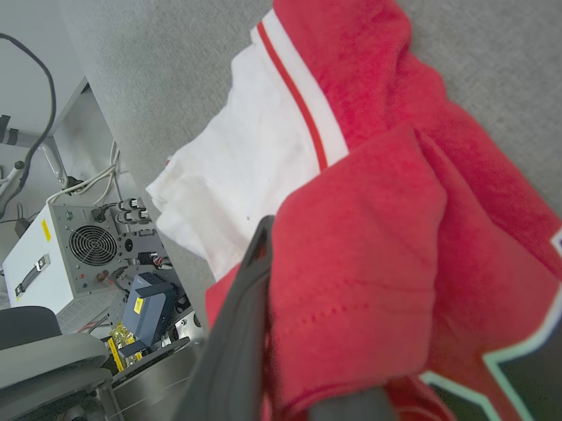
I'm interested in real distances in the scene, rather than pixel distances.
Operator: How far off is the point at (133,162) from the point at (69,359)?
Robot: 18.3 centimetres
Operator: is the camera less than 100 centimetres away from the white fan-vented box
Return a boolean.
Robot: true
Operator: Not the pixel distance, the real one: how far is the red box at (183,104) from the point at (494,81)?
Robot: red box not found
